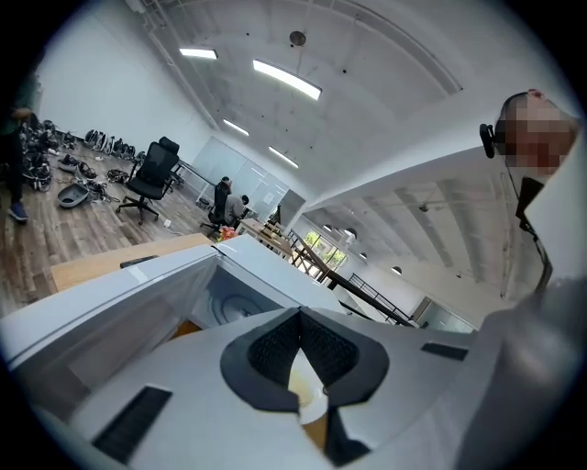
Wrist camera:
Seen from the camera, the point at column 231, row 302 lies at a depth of 43.2 cm.
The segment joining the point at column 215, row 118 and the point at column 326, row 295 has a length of 655.7 cm.
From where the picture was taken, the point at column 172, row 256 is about 15.4 cm away.
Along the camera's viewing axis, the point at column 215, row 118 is 382.2 cm out.
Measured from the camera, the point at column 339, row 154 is 335.3 cm away.
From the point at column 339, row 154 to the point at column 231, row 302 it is 409.1 cm.
